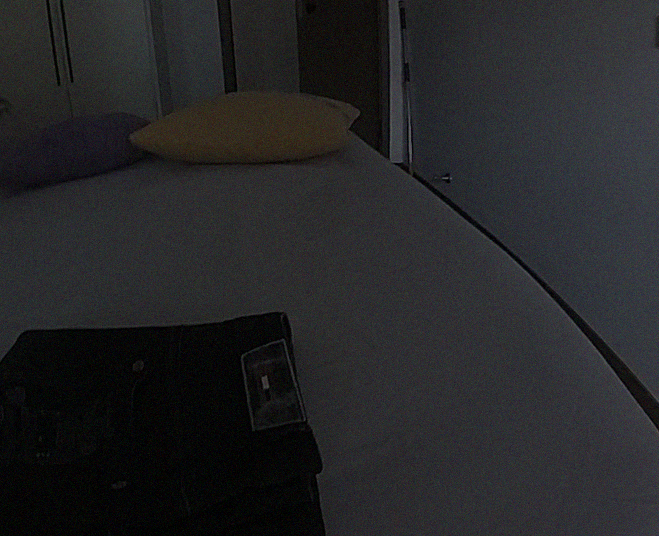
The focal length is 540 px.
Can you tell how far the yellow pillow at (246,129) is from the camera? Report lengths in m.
1.03
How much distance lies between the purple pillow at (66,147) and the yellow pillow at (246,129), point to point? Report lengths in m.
0.41
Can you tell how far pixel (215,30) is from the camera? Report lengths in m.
2.81
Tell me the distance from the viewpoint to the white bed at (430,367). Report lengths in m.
0.45
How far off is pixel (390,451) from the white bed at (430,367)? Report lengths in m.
0.11
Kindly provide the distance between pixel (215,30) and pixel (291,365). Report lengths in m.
2.86
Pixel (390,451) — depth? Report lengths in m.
0.36
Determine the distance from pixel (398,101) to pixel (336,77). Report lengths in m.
0.51
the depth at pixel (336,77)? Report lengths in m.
2.68
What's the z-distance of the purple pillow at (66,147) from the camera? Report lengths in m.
1.09
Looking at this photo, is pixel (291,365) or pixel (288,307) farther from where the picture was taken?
pixel (288,307)
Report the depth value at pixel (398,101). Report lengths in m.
3.05
